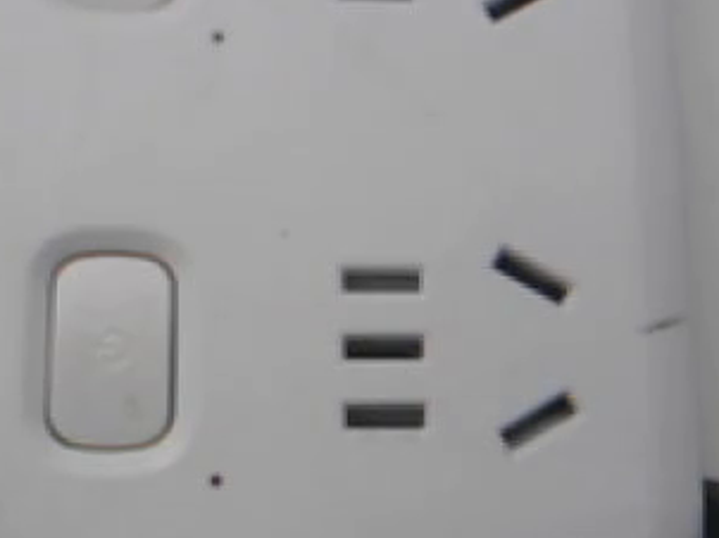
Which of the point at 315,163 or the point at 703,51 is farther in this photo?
the point at 703,51

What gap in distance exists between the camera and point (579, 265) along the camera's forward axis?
0.104 m

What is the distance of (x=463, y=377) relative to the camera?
10.0cm

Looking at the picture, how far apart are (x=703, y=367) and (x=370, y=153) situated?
0.057 meters

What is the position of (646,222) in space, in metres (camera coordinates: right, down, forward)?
(0.025, -0.004, 0.106)

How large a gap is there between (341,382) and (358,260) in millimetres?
11

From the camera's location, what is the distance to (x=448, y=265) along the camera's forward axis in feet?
0.336

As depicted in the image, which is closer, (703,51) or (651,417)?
(651,417)

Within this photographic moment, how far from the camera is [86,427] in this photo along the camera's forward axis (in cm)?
9.7

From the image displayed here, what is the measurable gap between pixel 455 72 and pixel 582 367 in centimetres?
2.9

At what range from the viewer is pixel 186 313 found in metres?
0.099

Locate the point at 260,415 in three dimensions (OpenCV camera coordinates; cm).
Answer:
(-0.8, 1.2, 9.7)

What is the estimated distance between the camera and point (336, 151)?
0.341ft

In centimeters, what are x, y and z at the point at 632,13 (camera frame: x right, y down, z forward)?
(2.5, -2.4, 11.1)

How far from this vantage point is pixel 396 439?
0.321 ft

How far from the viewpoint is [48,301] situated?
100mm

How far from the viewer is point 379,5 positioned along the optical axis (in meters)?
0.108

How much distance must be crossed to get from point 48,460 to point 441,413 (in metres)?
0.033

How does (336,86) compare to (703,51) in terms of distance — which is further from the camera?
(703,51)
